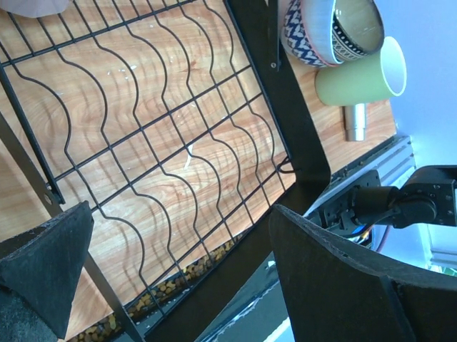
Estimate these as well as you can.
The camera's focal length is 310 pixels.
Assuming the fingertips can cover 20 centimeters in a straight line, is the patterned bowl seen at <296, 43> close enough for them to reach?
Nope.
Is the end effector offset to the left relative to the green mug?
Yep.
